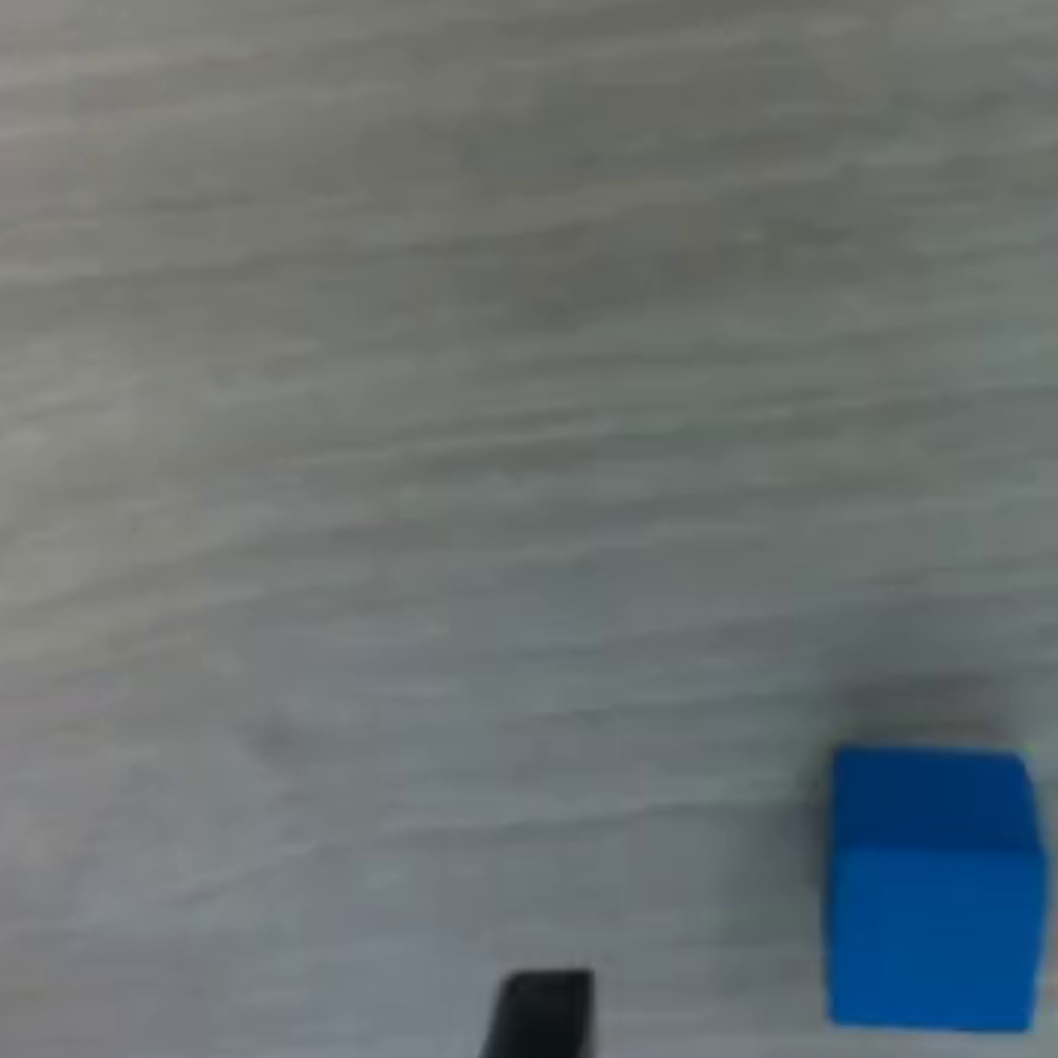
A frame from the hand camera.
1. Could the gripper sweep through the whole right half of the photo and hit the blue cube at (x=939, y=862)?
Yes.
2. Were the blue cube at (x=939, y=862) exchanged with an item placed at the very middle of the picture, in which direction, right or left, would the blue cube at (x=939, y=862) be carried?
Left.
